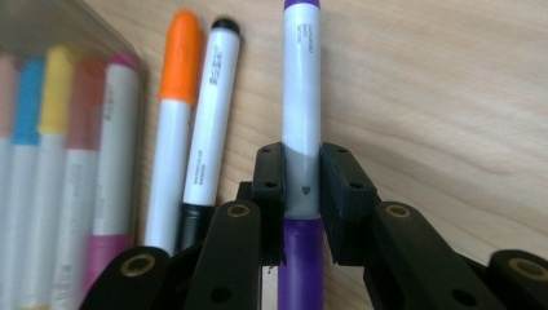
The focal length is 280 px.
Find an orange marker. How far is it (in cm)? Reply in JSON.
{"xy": [180, 75], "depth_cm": 13.3}
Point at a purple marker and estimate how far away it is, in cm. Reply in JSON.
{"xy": [299, 274], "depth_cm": 9.1}
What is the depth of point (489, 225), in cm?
11.1
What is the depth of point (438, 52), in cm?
12.3
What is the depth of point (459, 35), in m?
0.122
